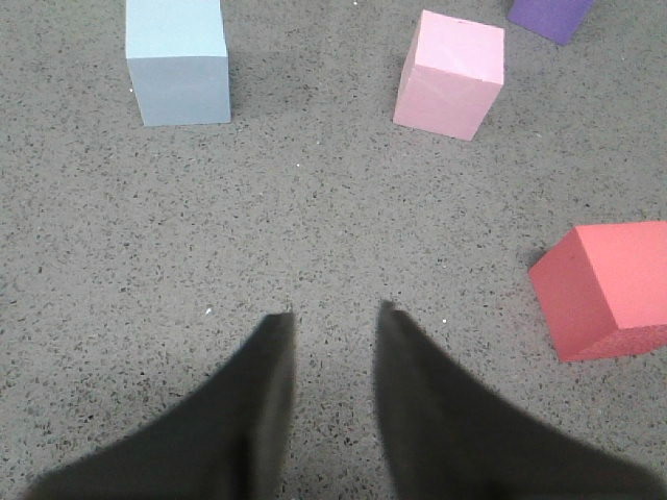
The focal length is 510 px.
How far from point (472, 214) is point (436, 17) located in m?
0.145

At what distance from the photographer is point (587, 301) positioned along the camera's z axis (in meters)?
0.285

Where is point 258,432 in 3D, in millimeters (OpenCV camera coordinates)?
(-11, 30, 76)

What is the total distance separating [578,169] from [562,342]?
151mm

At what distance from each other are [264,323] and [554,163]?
13.60 inches

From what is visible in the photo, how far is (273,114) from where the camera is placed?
382 millimetres

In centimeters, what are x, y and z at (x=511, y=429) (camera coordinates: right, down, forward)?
(2.4, 2.8, 7.0)

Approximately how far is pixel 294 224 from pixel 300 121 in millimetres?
90

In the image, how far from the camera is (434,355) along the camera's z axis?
3.71 inches

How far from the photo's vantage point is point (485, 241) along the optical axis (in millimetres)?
349

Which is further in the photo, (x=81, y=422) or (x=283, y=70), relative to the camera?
(x=283, y=70)

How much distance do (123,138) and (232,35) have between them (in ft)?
0.431

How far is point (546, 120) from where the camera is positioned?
418 mm

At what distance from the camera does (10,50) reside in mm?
379

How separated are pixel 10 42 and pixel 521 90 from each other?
40.3 cm

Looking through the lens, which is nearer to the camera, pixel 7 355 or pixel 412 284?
pixel 7 355

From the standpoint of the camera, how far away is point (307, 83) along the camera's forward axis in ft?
1.321

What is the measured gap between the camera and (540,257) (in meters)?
0.348

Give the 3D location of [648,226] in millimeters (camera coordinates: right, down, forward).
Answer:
(182, 0, 298)

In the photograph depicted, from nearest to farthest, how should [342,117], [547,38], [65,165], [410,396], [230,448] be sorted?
[230,448] < [410,396] < [65,165] < [342,117] < [547,38]

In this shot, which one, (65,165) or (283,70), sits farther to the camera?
(283,70)

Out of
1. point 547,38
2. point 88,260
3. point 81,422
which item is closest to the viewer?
point 81,422

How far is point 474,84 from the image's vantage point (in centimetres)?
34.9
